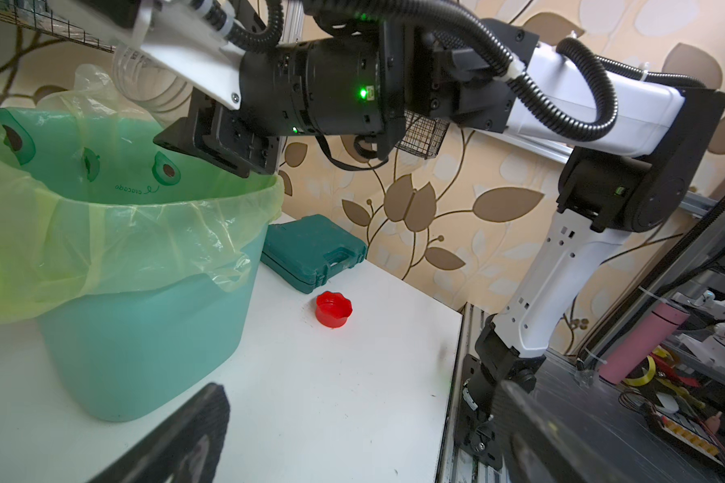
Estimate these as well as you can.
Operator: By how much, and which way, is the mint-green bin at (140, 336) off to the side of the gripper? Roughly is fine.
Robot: 8 inches left
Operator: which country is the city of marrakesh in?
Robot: marrakesh is in morocco.
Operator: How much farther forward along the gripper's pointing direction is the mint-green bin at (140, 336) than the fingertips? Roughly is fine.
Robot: 5 inches
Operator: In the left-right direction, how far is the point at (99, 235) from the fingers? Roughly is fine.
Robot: 7 inches left
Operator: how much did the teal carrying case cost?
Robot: i can't tell its price from the photo.
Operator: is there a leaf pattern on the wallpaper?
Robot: yes, there is
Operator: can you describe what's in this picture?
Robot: a black and white robot arm reaches over a white table with a lined bin, a teal case and a small red cup-like item, in front of leafy wallpaper.
